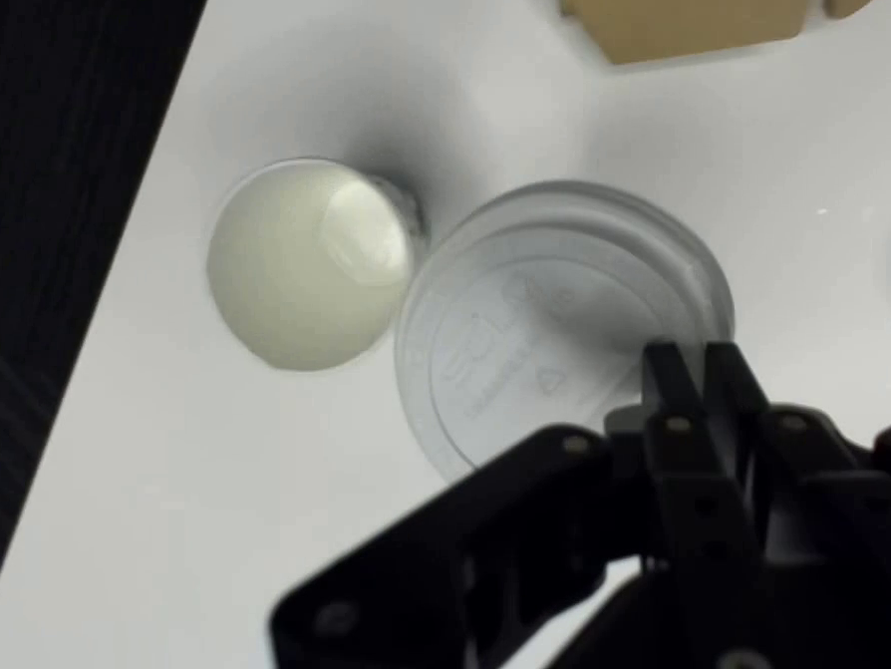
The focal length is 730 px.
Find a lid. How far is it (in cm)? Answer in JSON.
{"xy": [571, 276], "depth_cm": 17.1}
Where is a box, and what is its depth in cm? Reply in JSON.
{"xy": [664, 4], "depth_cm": 32.8}
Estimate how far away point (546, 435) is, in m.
0.121
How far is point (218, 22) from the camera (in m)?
0.375
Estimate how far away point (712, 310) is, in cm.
17.2
